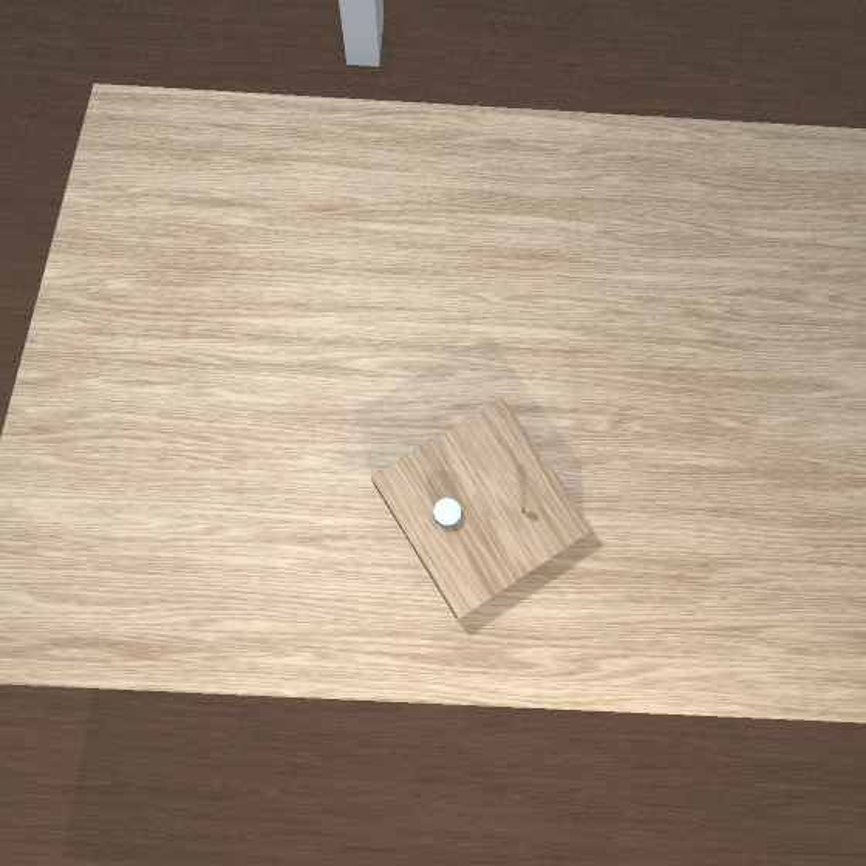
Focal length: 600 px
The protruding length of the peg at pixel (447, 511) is 1.2 centimetres.
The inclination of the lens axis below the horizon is 73°.
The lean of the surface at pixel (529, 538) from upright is 90°.
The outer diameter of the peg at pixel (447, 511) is 2.1 centimetres.
